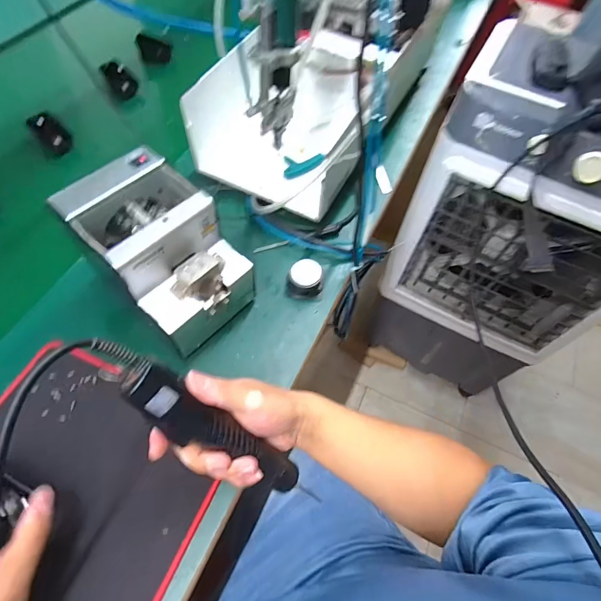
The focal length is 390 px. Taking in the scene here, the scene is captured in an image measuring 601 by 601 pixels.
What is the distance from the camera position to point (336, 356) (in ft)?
4.081

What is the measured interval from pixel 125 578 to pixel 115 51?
0.878m

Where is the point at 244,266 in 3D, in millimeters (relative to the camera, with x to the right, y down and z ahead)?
(-66, -40, 459)

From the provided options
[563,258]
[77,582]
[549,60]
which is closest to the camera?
[77,582]

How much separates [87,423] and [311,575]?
326mm

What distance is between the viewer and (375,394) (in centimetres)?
125.0

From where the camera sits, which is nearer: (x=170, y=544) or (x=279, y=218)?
(x=170, y=544)

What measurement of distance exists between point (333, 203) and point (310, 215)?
1.67 inches

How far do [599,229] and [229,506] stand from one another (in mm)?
637

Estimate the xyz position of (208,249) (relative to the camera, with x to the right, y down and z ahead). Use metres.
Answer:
(-0.109, -0.060, 0.463)

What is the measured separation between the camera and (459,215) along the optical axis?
717 mm

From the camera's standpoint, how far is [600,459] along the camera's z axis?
120.4cm

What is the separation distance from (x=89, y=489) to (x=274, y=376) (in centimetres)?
22.8

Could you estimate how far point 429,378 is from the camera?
1.212 meters

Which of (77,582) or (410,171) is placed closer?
(77,582)

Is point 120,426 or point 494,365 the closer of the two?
point 120,426

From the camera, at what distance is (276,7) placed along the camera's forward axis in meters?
0.359

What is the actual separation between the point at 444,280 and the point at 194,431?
2.322 feet

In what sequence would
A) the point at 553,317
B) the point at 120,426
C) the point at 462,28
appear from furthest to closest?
1. the point at 462,28
2. the point at 553,317
3. the point at 120,426

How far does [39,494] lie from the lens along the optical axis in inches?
13.69

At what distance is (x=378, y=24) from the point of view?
568 mm

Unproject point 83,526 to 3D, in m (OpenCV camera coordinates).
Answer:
(-0.216, 0.224, 0.388)

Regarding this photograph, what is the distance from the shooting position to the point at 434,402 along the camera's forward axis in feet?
3.935
